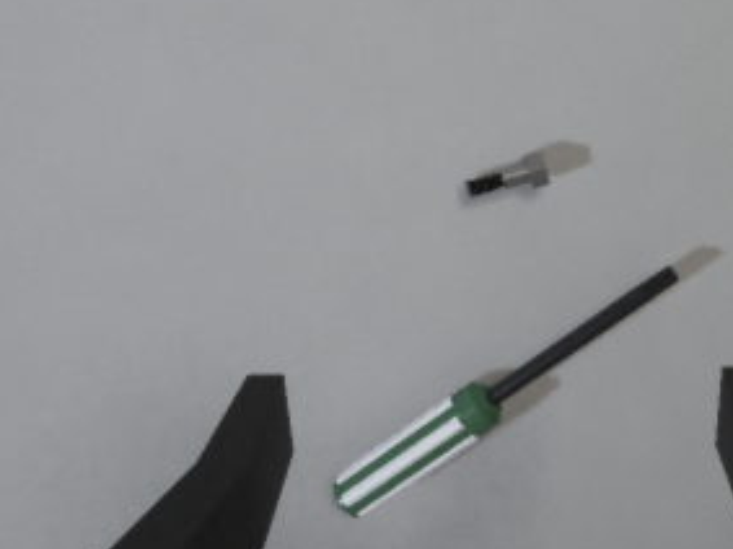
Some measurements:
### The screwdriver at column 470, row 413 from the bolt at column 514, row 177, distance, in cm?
roughly 8.2 centimeters

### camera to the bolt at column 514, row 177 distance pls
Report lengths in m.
roughly 0.249 meters

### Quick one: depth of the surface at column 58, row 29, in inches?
roughly 9.0 inches

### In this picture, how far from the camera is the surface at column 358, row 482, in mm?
roughly 312 millimeters

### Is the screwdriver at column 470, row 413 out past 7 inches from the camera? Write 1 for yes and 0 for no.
1

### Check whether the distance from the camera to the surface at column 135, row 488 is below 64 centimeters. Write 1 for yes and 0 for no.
1

